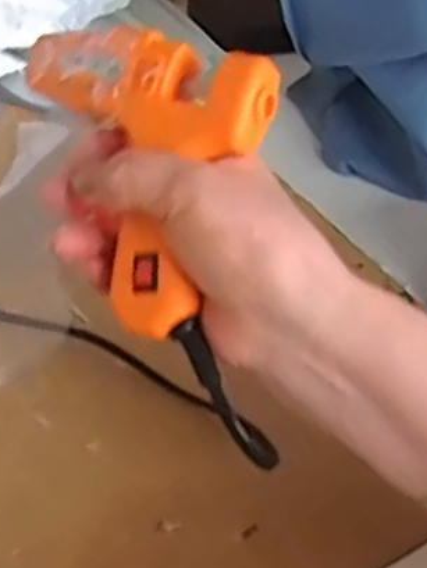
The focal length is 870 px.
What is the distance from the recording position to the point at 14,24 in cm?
53.3

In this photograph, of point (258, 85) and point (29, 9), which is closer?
point (258, 85)

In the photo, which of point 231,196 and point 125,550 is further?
point 125,550

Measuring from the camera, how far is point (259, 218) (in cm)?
31.1

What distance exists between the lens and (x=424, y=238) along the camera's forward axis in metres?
0.563

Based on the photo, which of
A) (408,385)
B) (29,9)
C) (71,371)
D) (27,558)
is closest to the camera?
(408,385)

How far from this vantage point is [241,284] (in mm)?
311

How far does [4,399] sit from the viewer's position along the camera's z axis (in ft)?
1.274

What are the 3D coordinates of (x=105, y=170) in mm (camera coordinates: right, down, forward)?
(-41, -43, 327)

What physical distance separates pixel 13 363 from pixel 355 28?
246 millimetres

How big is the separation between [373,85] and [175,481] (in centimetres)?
25.4

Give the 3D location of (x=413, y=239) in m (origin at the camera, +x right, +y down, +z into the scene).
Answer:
(0.127, -0.028, 0.561)

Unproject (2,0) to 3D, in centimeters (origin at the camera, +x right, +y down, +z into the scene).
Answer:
(-13.1, -17.6, 52.6)

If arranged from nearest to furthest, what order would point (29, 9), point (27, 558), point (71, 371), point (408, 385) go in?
point (408, 385)
point (27, 558)
point (71, 371)
point (29, 9)

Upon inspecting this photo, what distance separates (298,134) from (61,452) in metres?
0.294

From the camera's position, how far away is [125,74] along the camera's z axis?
1.127 feet

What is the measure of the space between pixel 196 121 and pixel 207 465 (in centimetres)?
14.6

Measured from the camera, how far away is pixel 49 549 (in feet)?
1.120

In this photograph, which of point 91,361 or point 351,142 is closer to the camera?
point 91,361

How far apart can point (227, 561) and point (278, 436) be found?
0.056 metres

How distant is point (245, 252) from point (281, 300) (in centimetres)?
2.1

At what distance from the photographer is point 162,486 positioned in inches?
14.47

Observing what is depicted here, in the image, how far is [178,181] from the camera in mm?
309
